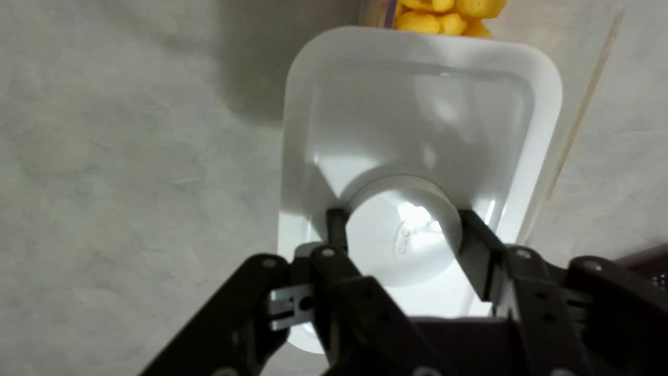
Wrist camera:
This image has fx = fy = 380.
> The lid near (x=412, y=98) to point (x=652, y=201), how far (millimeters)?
approx. 359 millimeters
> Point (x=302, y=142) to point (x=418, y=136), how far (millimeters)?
approx. 51 millimeters
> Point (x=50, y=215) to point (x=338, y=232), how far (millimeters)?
approx. 355 millimeters
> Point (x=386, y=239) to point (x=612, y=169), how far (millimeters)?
approx. 312 millimeters
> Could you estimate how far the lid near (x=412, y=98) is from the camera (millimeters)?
approx. 160 millimeters
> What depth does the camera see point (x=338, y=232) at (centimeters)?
approx. 14.3 centimeters
